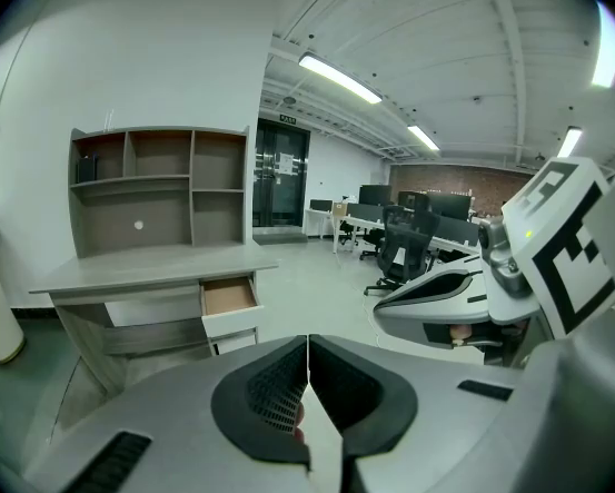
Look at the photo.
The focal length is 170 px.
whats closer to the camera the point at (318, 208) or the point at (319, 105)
The point at (319, 105).
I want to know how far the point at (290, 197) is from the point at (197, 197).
Around 3.23 meters.
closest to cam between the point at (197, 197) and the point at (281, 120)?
The point at (197, 197).
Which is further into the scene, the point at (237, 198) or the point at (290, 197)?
The point at (290, 197).
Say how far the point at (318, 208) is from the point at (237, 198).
Around 2.89 meters.
